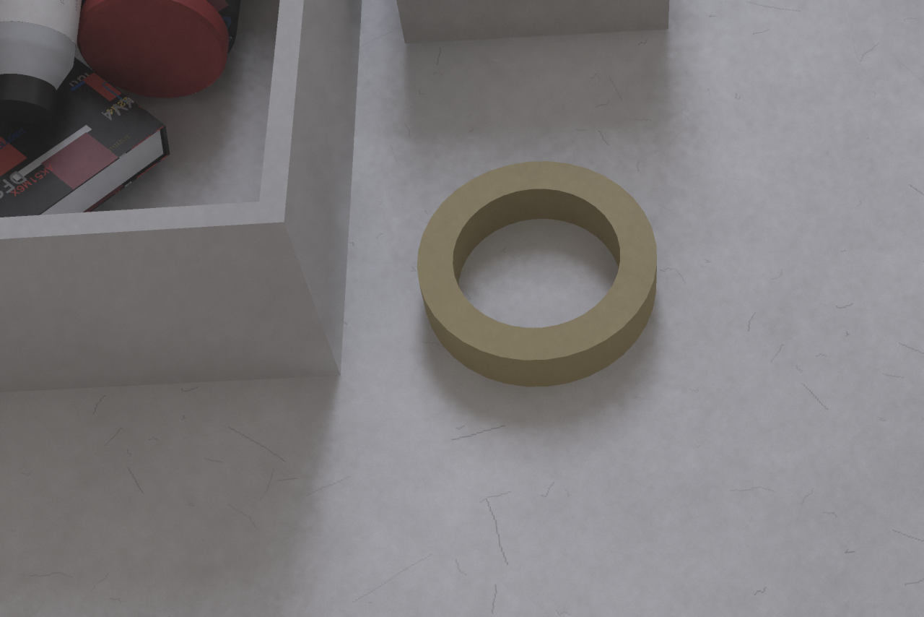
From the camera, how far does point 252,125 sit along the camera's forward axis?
2.283ft

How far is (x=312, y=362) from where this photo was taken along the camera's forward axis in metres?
0.604

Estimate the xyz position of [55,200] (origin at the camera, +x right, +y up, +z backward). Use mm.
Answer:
(-191, 51, -631)

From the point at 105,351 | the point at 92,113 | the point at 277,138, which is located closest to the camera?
the point at 277,138

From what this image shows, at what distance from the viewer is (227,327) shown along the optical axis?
579 mm

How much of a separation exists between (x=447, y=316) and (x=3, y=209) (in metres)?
0.214

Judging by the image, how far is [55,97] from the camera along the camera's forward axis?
2.190 feet

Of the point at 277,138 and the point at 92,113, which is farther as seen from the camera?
the point at 92,113

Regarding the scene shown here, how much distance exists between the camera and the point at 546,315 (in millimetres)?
620

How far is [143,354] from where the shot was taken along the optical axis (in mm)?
598

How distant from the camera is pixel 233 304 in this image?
56.3cm

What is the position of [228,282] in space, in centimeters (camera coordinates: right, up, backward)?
(-9.5, 1.1, -54.9)

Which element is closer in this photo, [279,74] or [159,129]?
[279,74]

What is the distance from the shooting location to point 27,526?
59.0 cm

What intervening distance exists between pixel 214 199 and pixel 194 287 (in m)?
0.130

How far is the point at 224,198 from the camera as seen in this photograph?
672 mm

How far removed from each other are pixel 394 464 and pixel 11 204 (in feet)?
0.717

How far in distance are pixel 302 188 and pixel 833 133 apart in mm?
272

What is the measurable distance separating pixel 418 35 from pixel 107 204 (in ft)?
0.604

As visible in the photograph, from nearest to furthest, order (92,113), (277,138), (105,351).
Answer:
(277,138) → (105,351) → (92,113)

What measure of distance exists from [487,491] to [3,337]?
0.221 meters

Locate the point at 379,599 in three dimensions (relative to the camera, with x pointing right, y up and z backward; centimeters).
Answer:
(-3.4, -12.0, -55.5)
